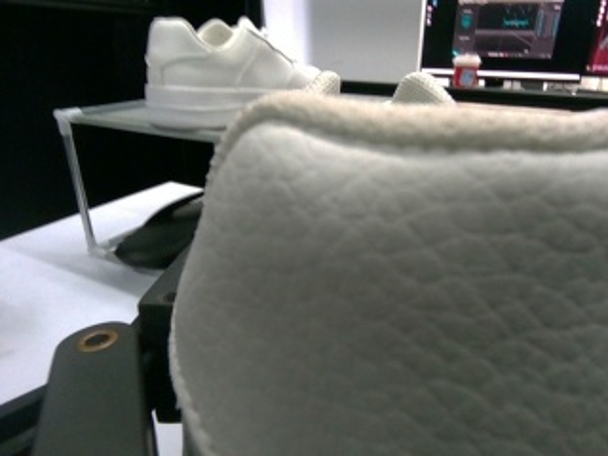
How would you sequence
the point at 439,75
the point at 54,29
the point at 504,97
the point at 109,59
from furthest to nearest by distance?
the point at 439,75
the point at 109,59
the point at 54,29
the point at 504,97

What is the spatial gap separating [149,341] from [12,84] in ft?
4.715

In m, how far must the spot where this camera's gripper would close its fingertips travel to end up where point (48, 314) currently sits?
0.467

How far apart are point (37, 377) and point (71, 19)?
1300mm

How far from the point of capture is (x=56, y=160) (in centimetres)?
135.6

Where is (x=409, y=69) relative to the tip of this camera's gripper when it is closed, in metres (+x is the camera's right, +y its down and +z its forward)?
(0.425, -0.670, 1.581)

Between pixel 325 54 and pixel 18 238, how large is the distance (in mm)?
1516

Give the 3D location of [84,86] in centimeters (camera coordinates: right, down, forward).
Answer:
(-70.6, -45.9, 139.0)

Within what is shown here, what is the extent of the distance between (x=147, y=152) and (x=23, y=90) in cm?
44.1

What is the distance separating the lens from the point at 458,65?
4.319ft

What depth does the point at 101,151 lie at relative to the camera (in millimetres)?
1460

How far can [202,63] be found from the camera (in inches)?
15.51

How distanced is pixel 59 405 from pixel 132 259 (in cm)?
47.6

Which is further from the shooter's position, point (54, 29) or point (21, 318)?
point (54, 29)

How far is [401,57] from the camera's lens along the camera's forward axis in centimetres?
168.8

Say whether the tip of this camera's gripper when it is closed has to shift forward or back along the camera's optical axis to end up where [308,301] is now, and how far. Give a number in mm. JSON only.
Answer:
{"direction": "back", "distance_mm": 59}

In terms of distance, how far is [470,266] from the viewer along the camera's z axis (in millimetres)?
47

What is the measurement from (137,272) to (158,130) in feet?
0.651

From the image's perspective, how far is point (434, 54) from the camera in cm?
162.2

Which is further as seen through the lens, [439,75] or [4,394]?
[439,75]

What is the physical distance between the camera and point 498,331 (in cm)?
4.7

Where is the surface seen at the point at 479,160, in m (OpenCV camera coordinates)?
(0.021, -0.008, 0.048)

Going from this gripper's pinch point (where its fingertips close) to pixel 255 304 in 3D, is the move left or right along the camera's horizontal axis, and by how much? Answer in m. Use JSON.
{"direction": "left", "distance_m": 0.024}

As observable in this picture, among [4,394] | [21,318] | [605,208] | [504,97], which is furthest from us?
[504,97]

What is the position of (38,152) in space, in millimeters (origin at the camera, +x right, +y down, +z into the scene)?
(-796, -227, 1309)

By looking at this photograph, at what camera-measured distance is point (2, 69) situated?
118.9cm

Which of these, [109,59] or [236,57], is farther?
[109,59]
